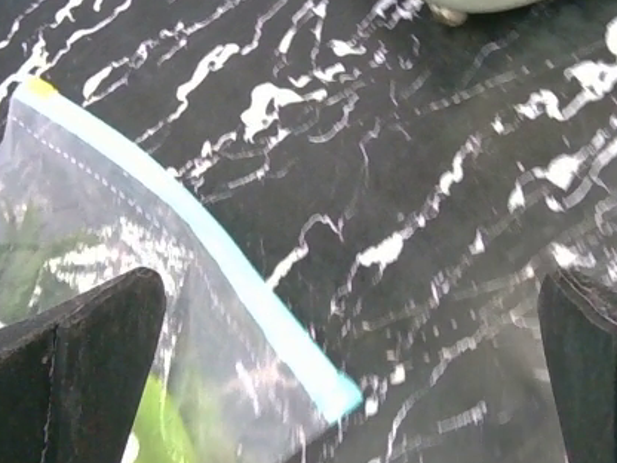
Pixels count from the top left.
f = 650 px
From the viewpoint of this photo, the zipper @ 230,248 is 11.6 inches away.
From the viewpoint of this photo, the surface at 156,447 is 12.3 inches away.
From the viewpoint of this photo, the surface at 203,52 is 17.2 inches away.
